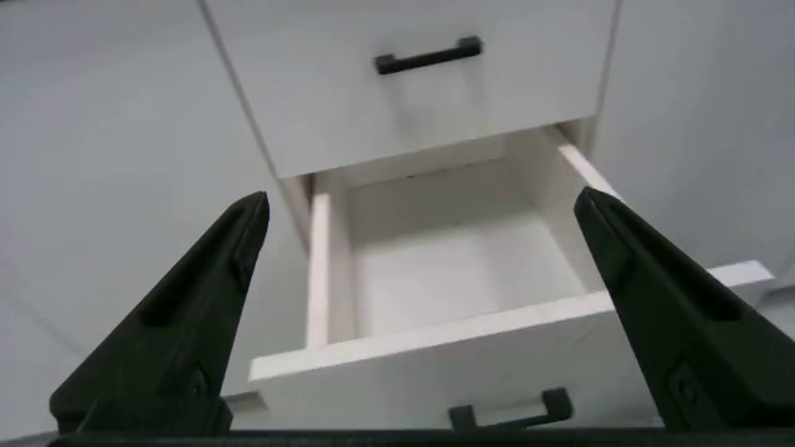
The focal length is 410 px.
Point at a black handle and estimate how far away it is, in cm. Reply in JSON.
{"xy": [467, 49], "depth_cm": 38.8}
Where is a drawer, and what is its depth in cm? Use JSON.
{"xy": [340, 116], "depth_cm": 42.9}
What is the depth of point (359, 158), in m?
0.462
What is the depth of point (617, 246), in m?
0.106
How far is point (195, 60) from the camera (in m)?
0.375
